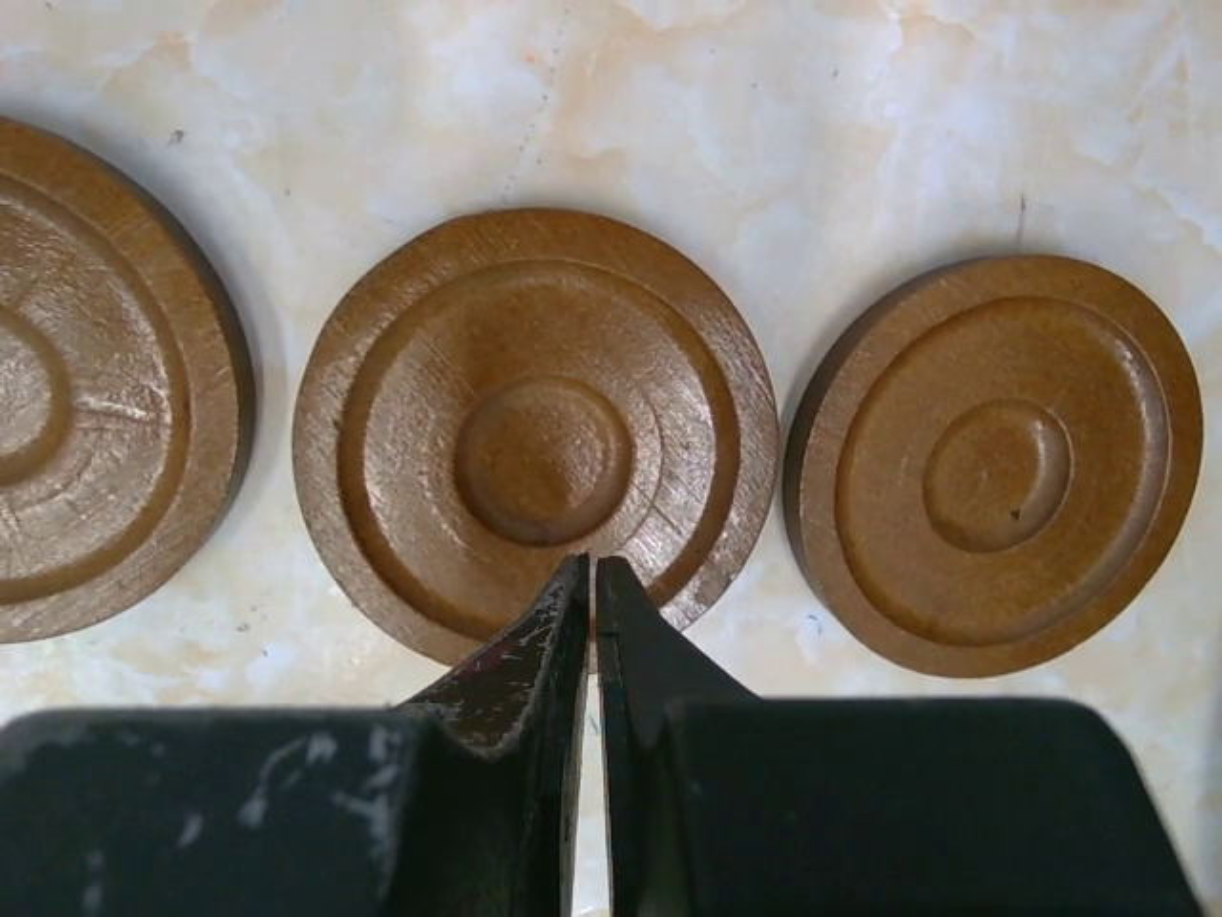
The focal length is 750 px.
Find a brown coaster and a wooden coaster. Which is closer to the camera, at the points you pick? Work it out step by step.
Brown coaster: at (125, 363), depth: about 15.3 cm
Wooden coaster: at (995, 453), depth: about 19.1 cm
Comparison: 15.3 < 19.1
Closer to the camera: brown coaster
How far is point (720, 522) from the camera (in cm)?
17.9
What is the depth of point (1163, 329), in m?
0.184
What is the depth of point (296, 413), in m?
0.159
